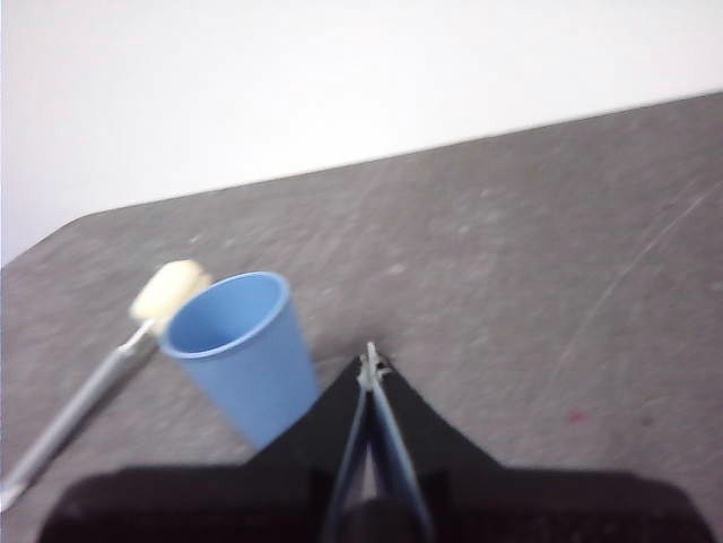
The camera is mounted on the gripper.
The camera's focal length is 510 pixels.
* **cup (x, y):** x=244, y=348
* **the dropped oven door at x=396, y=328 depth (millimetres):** Not visible
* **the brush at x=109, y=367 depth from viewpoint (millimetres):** 468
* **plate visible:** No
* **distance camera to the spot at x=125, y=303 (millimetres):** 620
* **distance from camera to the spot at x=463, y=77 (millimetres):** 695
